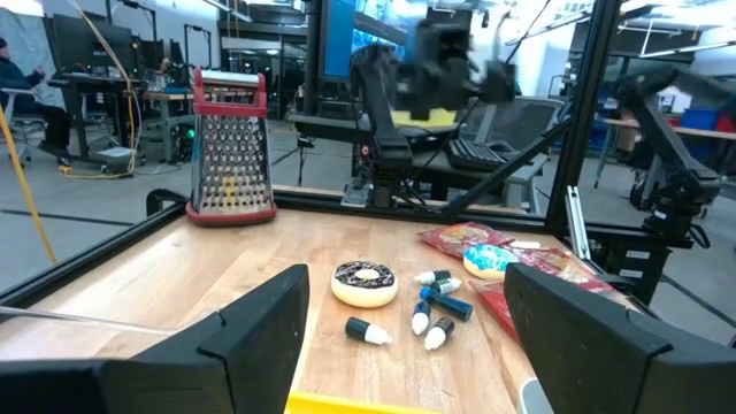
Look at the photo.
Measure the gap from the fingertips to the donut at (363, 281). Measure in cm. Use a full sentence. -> The gap from the gripper tips to the donut at (363, 281) is around 34.8 cm.
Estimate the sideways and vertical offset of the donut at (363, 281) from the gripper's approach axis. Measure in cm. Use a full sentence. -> Aligning the claw with the donut at (363, 281) in the gripper frame takes 2.0 cm to the left and 17.8 cm down.
